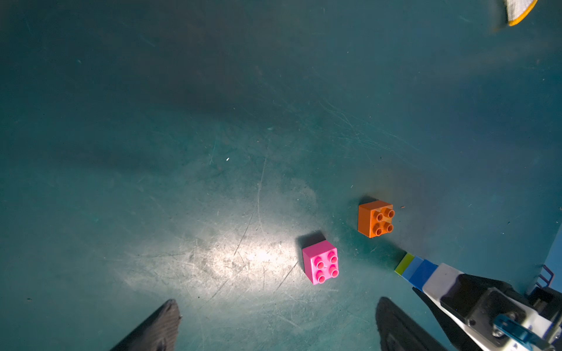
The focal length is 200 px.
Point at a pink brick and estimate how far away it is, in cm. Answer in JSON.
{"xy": [320, 254], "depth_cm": 19.9}
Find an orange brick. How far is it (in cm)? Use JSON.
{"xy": [375, 212], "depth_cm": 21.1}
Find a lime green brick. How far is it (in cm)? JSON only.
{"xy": [408, 257], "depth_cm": 26.5}
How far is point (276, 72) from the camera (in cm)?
16.2
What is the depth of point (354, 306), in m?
0.263
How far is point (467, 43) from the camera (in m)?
0.225
